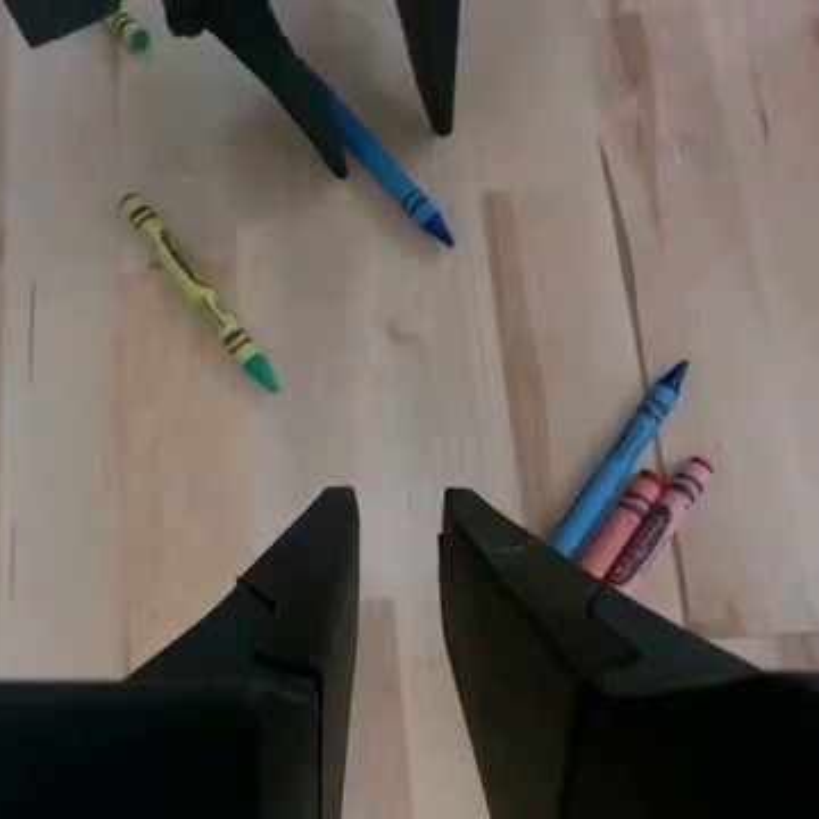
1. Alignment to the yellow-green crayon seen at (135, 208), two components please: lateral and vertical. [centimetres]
Correction is 8.6 cm to the left and 2.8 cm up.
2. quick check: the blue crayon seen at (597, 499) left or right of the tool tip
Right.
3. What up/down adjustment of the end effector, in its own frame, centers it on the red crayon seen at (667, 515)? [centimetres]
The TCP, moving up or down in gripper coordinates to center on the red crayon seen at (667, 515), needs to go 5.4 cm down.
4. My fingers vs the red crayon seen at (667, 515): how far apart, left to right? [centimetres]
Probably 8.8 cm to the right.
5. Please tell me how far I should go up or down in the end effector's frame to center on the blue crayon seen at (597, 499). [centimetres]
For the arm to point straight at the blue crayon seen at (597, 499), its up/down shift in the end effector's frame is 5.1 cm down.
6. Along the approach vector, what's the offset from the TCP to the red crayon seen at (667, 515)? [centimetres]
The red crayon seen at (667, 515): 10.1 cm.
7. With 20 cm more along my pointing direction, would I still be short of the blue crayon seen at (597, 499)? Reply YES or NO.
NO
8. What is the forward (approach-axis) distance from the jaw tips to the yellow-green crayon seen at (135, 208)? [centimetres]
About 18.2 cm, forward only.
